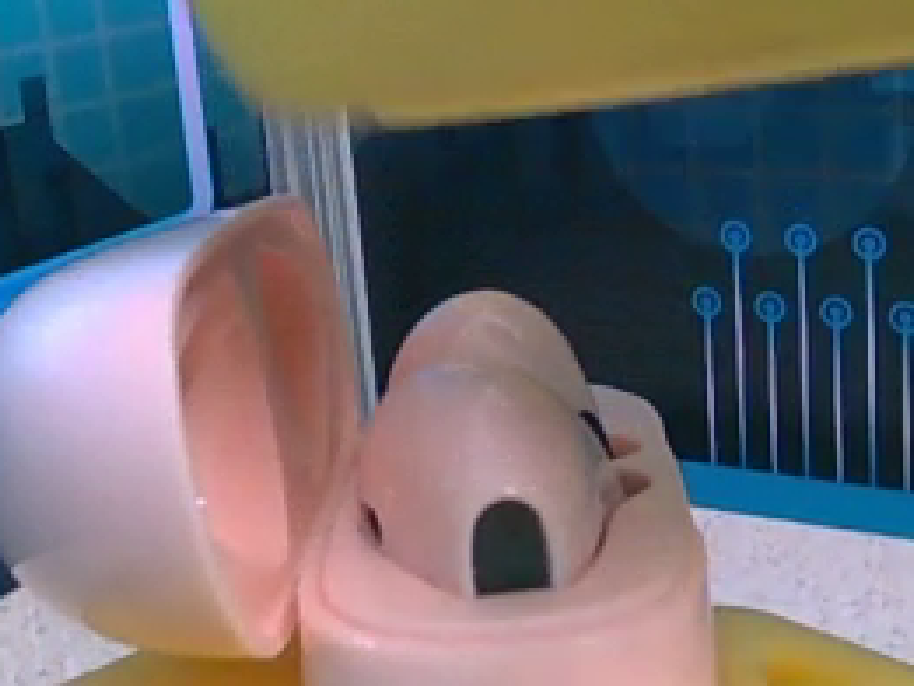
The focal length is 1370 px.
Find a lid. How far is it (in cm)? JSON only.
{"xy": [159, 411], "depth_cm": 6.0}
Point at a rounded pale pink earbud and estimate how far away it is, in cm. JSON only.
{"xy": [488, 495], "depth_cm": 6.1}
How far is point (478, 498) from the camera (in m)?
0.061
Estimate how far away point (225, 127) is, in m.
0.813
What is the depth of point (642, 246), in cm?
77.3
